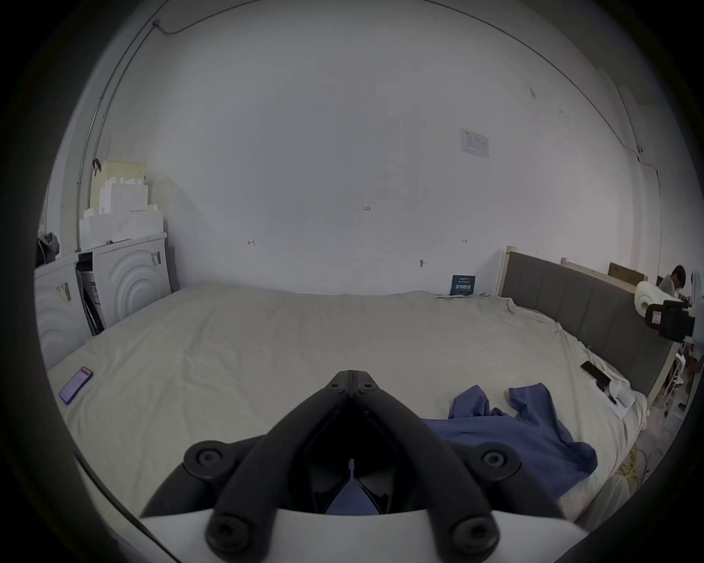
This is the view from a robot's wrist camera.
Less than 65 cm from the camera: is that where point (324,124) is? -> No.
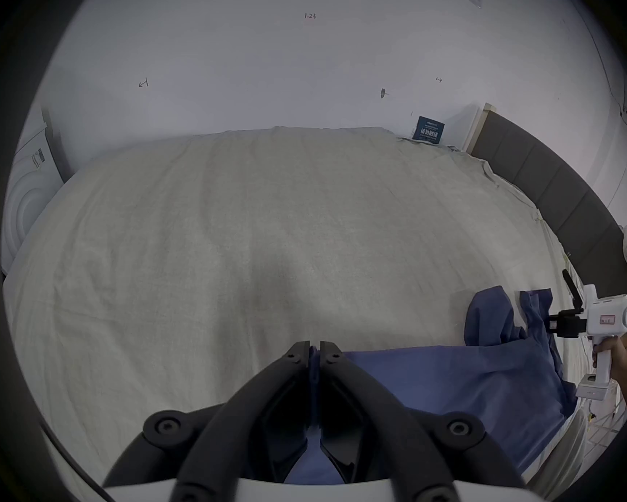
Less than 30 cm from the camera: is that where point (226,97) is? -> No.
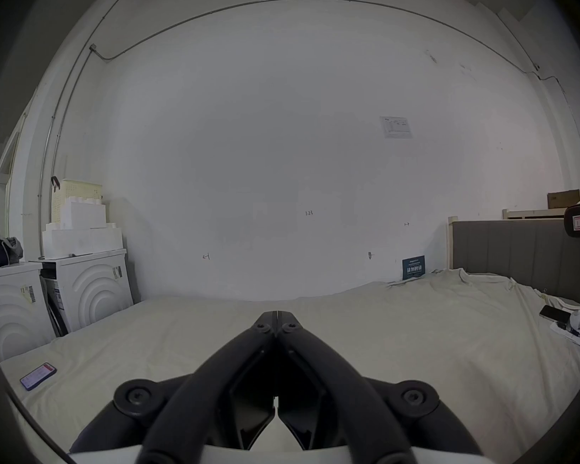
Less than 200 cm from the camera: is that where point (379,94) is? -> Yes.
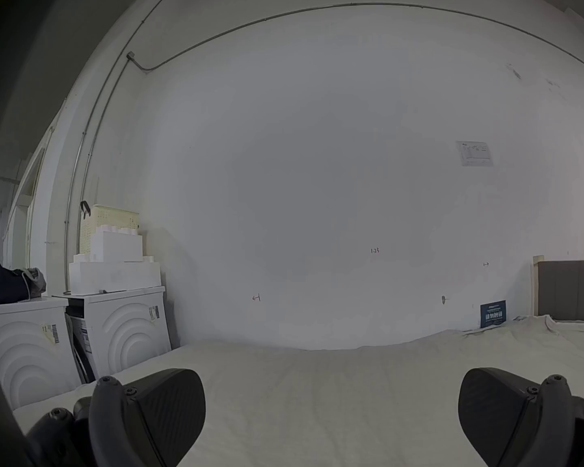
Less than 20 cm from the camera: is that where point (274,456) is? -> No.
